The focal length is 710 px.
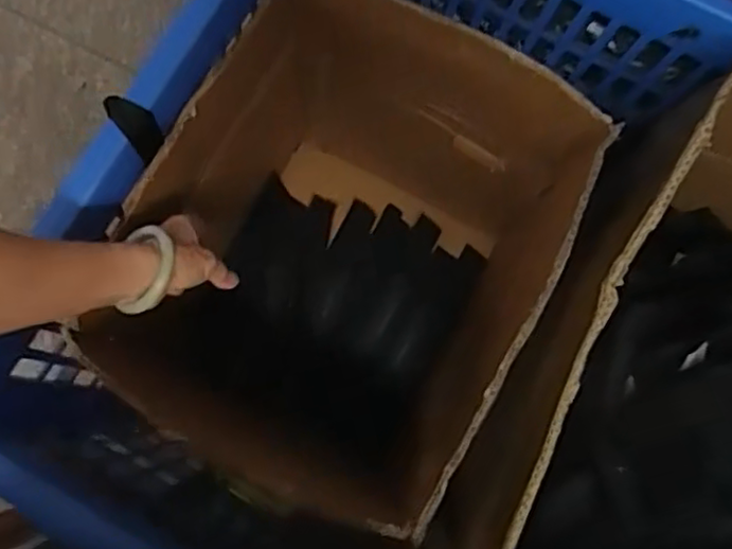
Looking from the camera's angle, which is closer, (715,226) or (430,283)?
(715,226)

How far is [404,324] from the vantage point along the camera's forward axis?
0.954 meters

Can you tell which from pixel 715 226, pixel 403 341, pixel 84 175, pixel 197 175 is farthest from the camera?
pixel 403 341

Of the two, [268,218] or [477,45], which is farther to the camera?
[268,218]

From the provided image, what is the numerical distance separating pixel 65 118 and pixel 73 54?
102mm

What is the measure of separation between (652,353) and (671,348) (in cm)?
1.8

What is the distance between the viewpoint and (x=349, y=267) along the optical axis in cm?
99.4

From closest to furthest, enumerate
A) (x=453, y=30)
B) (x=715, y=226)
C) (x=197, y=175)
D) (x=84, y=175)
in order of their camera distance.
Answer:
(x=84, y=175) < (x=453, y=30) < (x=197, y=175) < (x=715, y=226)

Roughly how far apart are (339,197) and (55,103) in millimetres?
463

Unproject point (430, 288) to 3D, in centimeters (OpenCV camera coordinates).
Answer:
(8.6, 1.9, 97.5)

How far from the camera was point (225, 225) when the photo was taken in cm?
86.4

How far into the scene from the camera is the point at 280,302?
3.205ft

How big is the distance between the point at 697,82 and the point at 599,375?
303 mm

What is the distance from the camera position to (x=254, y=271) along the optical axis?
0.981m

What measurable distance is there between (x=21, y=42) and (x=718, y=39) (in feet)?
3.138

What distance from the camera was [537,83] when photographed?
0.627 meters

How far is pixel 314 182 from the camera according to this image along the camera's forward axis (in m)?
1.029

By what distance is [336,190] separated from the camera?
1.027 metres

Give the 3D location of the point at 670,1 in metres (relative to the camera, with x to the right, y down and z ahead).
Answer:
(0.257, -0.232, 0.618)

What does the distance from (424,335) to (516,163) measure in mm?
259

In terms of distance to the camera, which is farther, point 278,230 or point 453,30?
point 278,230

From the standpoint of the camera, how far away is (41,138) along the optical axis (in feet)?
3.451

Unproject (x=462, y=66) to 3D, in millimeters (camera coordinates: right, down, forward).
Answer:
(90, -197, 677)
